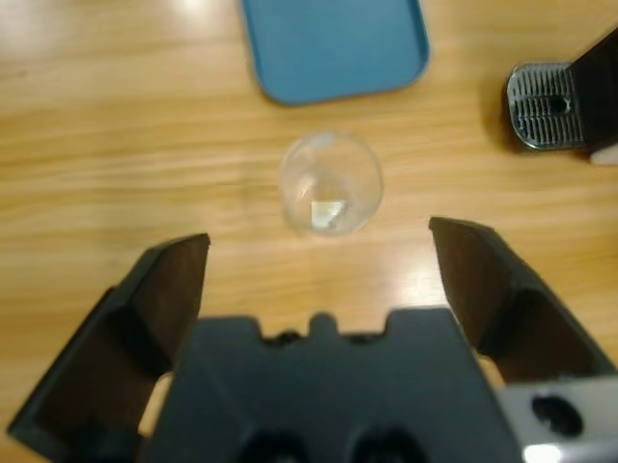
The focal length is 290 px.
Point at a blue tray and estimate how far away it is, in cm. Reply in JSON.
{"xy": [319, 50], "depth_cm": 27.9}
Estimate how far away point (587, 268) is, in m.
0.29
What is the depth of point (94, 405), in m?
0.07
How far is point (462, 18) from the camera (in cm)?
28.9
